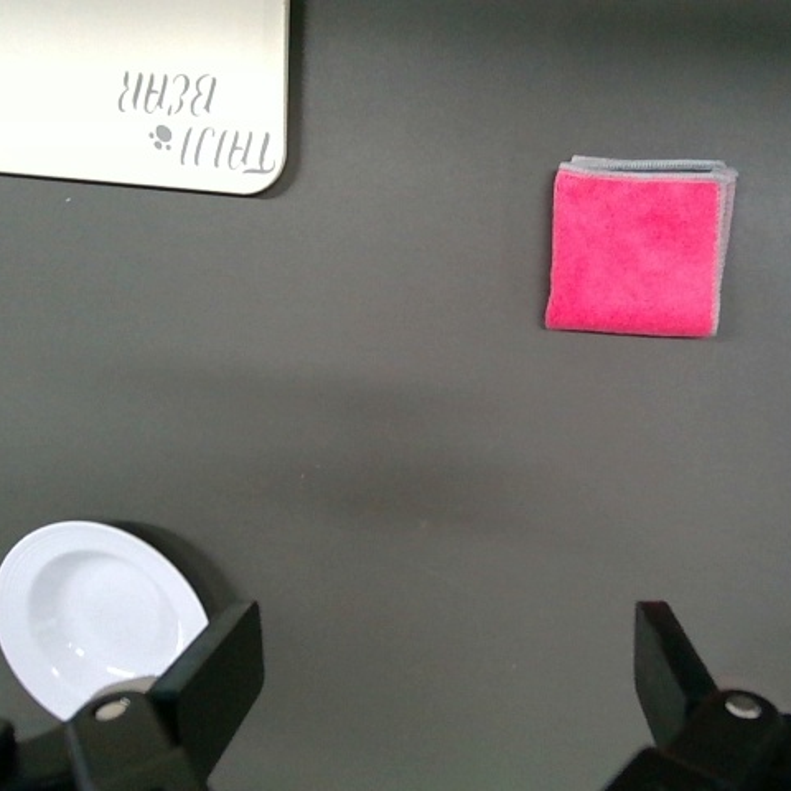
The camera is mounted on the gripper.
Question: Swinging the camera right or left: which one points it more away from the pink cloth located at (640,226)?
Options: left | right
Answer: left

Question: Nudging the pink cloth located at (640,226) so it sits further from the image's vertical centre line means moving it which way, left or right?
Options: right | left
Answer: right

